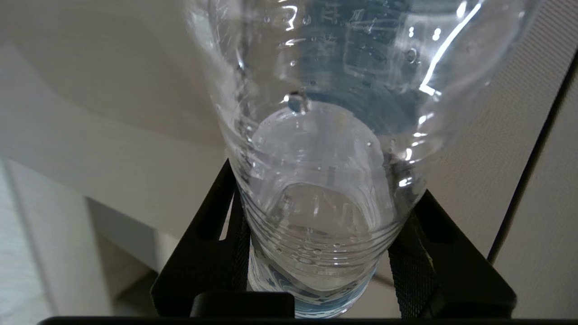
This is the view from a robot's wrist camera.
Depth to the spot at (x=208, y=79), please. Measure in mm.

Approximately 243 mm.

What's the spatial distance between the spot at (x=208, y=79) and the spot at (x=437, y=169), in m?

Approximately 0.184 m.

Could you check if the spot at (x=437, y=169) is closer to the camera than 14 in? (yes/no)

Yes.

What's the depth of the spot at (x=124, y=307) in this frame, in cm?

Approximately 80.9 cm.

